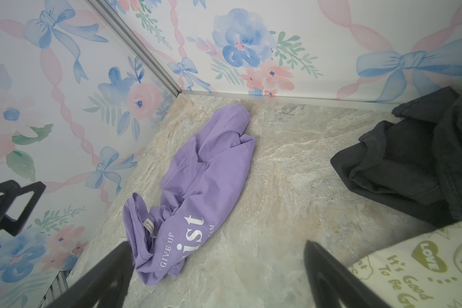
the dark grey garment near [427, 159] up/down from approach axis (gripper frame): Down by 2.8 centimeters.
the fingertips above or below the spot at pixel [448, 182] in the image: Below.
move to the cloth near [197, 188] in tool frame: Left by 4.7 centimeters; down by 19.0 centimeters; forward by 29.0 centimeters.
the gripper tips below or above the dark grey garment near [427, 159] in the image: Below.
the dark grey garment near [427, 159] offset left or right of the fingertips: Right by 26.8 centimeters.
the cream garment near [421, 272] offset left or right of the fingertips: Right by 23.4 centimeters.
